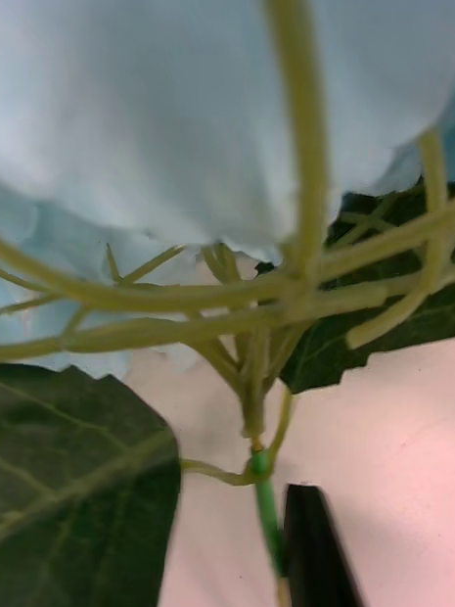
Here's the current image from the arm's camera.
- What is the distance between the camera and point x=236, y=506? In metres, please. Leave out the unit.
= 0.14
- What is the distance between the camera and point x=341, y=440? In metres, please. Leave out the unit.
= 0.13
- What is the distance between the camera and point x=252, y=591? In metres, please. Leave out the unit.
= 0.15
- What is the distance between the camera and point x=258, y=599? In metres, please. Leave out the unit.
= 0.15
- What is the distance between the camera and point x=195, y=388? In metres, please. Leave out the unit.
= 0.12
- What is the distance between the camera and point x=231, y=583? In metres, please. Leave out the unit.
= 0.15
